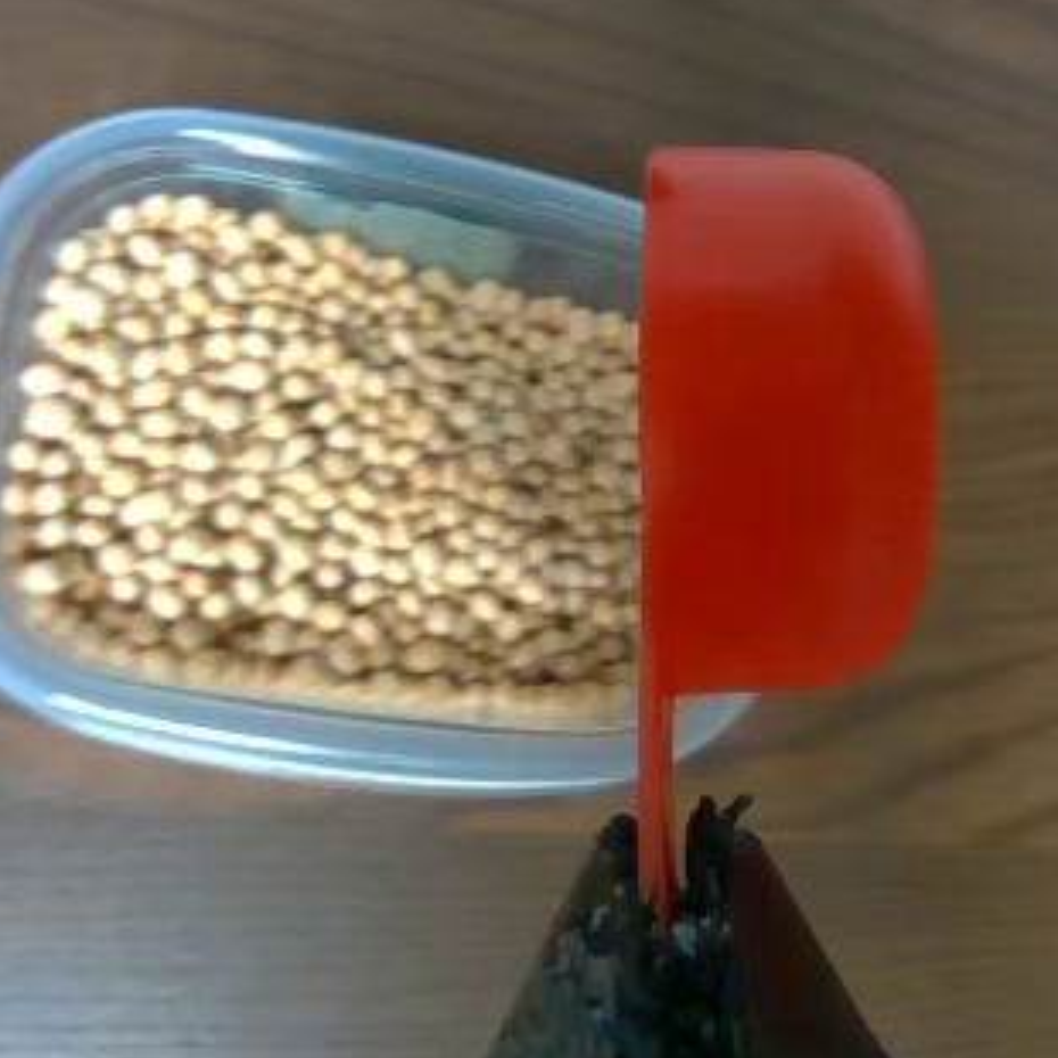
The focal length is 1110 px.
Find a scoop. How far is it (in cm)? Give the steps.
Pixel: (783, 342)
Opposite edges: (643, 534), (930, 534)
Apparent span = 930 − 643 = 287 px
Physical span ≈ 2.9 cm
Distance from the camera = focal length × physical span / apparent span = 1110 × 2.9 / 287 = 11.2 cm
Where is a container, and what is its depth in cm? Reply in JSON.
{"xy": [496, 223], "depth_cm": 22.9}
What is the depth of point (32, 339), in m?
0.202
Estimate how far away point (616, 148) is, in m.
0.310
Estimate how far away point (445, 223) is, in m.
0.228
